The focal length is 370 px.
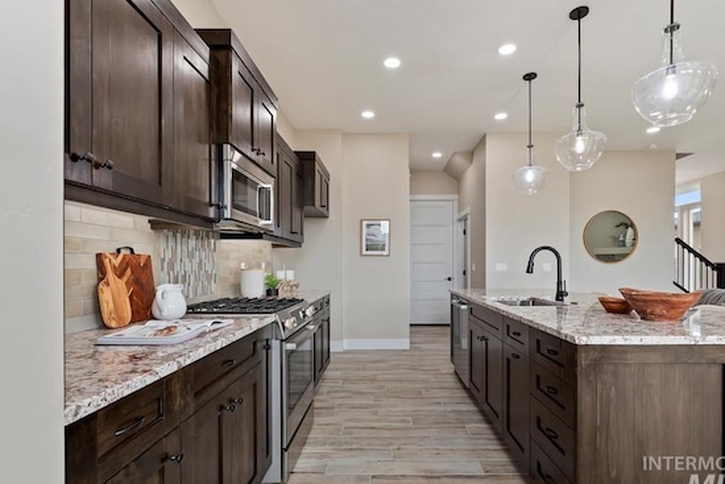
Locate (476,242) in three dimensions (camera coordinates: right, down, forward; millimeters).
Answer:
(1885, 6, 6028)

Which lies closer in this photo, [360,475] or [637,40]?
[360,475]

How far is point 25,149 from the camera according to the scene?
1.99ft

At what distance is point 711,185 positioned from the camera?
7.53 m

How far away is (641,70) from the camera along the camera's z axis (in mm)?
3644

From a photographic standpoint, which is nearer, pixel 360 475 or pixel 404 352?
pixel 360 475

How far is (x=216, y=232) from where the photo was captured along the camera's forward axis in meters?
2.86

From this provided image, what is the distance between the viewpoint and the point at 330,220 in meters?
5.39

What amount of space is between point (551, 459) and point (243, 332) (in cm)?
153

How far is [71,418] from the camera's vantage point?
2.51 ft

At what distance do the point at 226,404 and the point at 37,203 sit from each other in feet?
3.83

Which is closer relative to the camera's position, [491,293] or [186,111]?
[186,111]

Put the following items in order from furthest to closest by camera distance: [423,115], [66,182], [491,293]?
[423,115] > [491,293] > [66,182]

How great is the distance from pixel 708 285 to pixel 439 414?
689 centimetres

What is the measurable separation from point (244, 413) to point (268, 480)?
64cm

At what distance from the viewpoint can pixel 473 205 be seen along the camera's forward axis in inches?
243

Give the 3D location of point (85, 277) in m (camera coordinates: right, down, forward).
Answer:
(-1.16, 0.15, 1.64)

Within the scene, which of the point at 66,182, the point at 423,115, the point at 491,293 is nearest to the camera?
the point at 66,182

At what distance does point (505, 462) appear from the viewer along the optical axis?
223 centimetres

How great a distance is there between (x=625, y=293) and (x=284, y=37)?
317 centimetres

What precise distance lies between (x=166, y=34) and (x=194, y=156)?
50 centimetres

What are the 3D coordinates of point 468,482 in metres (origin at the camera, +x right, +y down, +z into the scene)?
(0.60, 1.36, 2.03)

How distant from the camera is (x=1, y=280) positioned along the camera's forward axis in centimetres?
56
